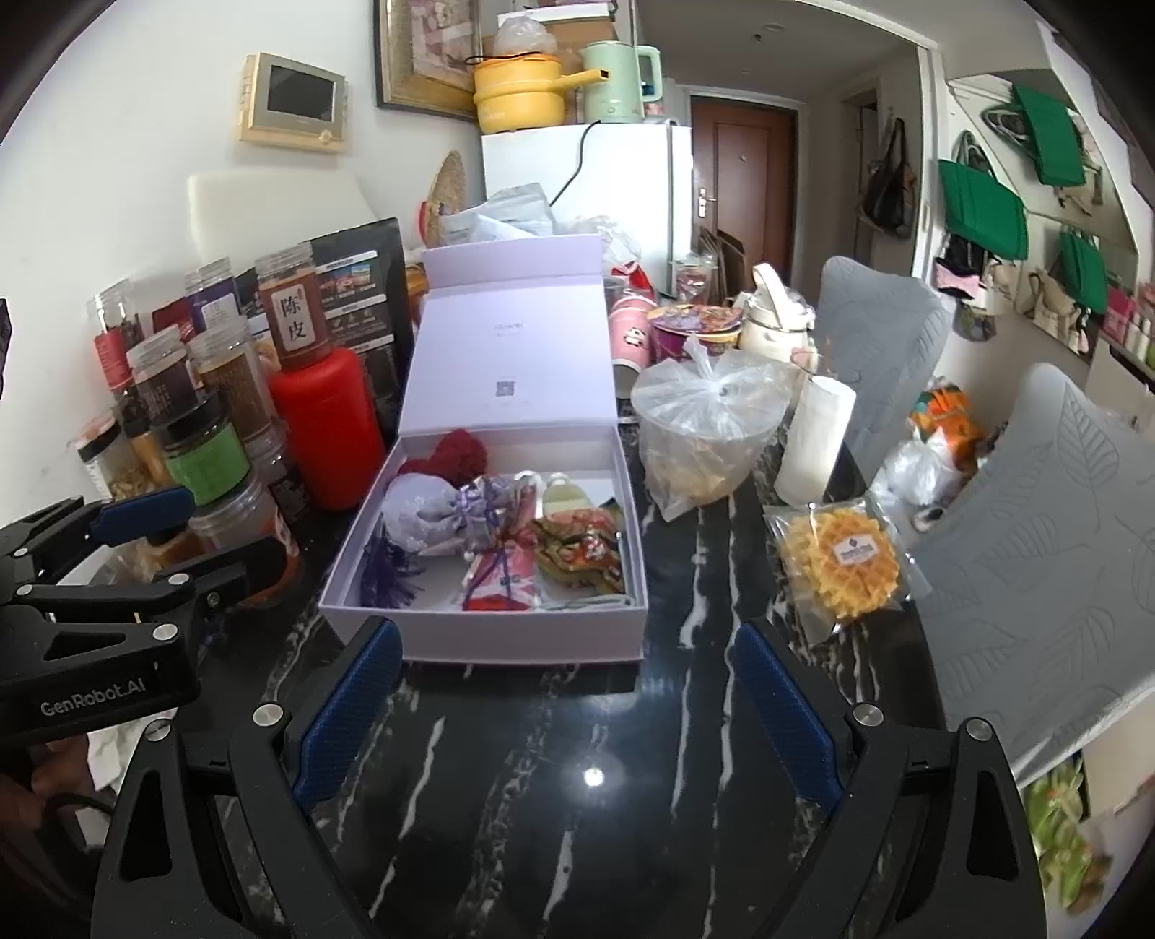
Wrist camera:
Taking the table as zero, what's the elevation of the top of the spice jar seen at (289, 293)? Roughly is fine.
26 centimeters

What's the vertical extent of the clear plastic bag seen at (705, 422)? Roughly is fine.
11 centimeters

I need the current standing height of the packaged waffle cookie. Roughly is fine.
6 centimeters

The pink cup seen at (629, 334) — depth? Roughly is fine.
59 centimeters

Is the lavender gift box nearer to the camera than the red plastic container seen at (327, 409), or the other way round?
The red plastic container

